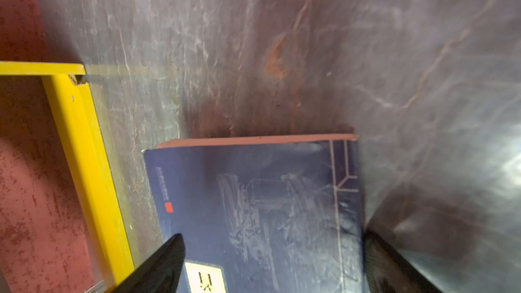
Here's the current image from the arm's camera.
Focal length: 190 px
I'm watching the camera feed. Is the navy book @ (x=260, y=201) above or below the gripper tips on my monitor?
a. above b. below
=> a. above
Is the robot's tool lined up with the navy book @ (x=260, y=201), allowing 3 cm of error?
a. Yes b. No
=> a. Yes
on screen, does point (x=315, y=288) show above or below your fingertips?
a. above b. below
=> b. below
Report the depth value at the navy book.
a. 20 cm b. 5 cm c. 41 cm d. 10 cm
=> d. 10 cm
